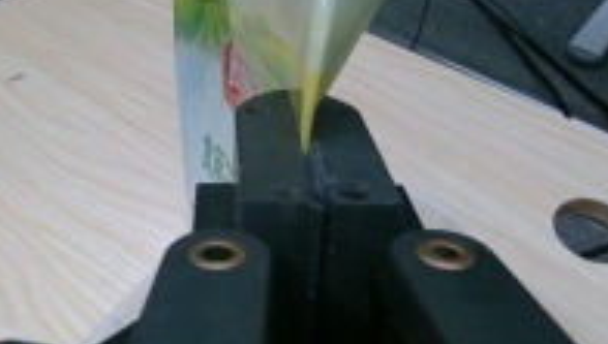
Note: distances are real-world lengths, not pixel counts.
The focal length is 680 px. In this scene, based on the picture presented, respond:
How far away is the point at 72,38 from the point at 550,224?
412mm

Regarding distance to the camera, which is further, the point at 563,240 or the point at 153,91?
the point at 153,91

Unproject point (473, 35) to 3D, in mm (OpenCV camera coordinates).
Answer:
(367, -303, 1506)

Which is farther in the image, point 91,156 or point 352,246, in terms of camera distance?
point 91,156

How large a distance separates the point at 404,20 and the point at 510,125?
1.080 metres

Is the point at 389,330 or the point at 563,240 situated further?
the point at 563,240

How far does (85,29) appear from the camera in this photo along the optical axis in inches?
23.03

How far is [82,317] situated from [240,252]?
14.83 inches

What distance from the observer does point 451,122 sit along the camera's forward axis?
0.514 m

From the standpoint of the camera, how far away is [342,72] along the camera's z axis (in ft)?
1.796

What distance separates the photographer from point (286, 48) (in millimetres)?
104

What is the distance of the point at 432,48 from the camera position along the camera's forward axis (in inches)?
58.56

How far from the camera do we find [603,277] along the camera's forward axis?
1.431 ft

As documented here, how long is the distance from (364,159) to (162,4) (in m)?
0.556

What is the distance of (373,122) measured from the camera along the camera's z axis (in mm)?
514

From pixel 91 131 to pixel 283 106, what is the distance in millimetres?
435

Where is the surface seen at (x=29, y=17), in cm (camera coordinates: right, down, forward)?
(-25.8, -14.5, 59.9)

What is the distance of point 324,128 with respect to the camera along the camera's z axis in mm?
99

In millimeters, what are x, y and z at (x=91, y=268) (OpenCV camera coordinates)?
(-140, 63, 438)

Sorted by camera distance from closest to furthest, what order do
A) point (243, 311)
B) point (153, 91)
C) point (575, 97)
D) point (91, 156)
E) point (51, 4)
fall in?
point (243, 311) < point (91, 156) < point (153, 91) < point (51, 4) < point (575, 97)

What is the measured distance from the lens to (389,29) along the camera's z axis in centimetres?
152.5

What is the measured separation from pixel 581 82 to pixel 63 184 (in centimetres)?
116.8

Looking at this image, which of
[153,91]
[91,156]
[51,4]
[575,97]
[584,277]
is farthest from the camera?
[575,97]
